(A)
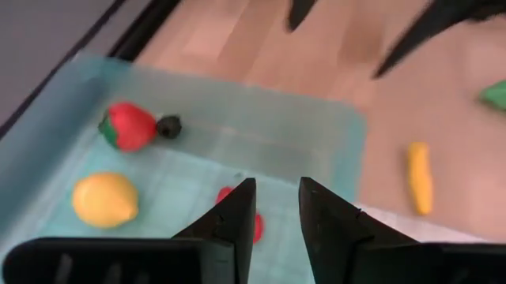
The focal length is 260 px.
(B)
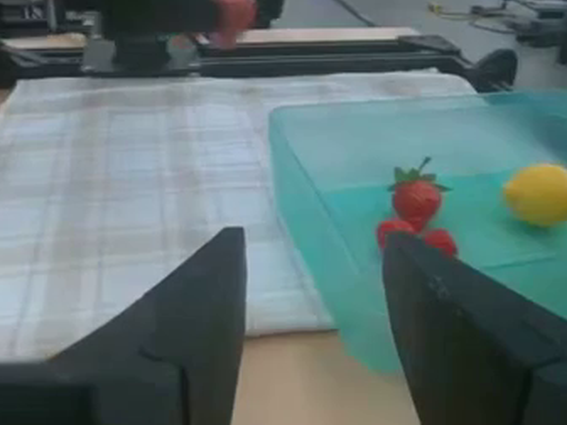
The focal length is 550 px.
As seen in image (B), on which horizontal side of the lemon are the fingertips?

left

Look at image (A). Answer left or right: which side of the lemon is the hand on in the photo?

right

